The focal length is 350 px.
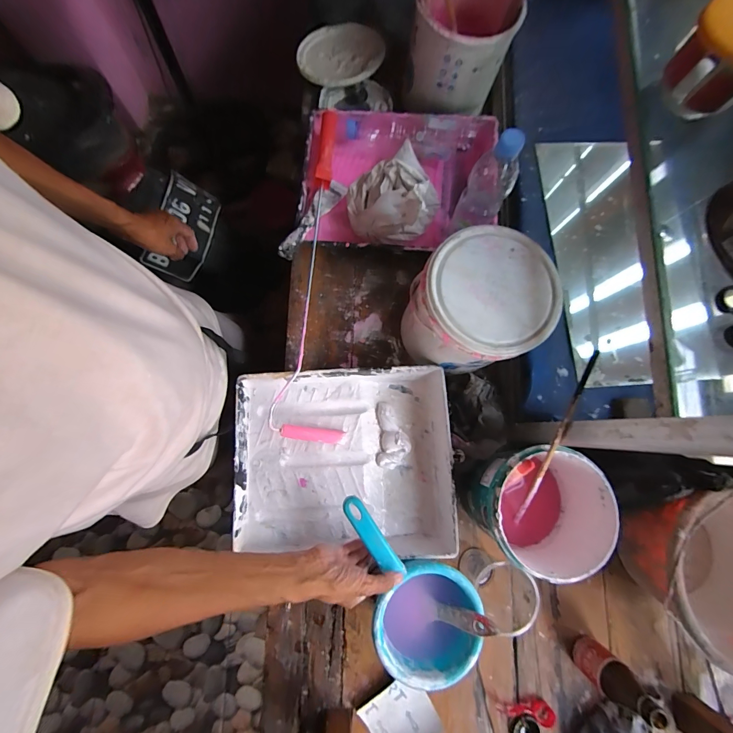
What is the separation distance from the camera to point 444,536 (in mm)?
572

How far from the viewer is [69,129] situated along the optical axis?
22.16 inches

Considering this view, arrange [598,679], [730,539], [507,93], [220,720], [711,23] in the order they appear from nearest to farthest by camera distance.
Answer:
[711,23], [598,679], [730,539], [507,93], [220,720]

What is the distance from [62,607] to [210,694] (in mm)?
1275

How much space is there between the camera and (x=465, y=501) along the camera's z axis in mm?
581

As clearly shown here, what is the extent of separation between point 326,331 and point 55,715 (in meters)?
1.558

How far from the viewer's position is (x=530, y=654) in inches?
22.44

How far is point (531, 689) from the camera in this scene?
1.837 feet

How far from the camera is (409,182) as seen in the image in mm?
572

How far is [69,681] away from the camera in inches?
45.02

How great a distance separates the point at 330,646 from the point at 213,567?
12.06 inches

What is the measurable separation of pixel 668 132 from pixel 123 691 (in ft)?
6.581

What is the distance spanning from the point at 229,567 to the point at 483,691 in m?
0.486

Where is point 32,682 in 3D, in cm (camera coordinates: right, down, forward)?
(-24.7, 23.3, 26.0)

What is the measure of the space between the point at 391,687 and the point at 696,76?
85.2cm

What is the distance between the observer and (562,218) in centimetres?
138.2

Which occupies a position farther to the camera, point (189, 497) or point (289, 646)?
point (189, 497)

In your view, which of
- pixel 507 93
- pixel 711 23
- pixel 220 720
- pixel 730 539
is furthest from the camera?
pixel 220 720

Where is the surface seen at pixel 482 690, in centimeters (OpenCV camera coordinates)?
(18.6, 51.9, 56.4)

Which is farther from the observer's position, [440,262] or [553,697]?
[553,697]

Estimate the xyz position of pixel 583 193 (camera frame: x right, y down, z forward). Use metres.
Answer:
(0.789, -0.628, 1.282)

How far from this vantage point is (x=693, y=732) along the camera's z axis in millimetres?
543

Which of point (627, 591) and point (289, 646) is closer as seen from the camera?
point (289, 646)
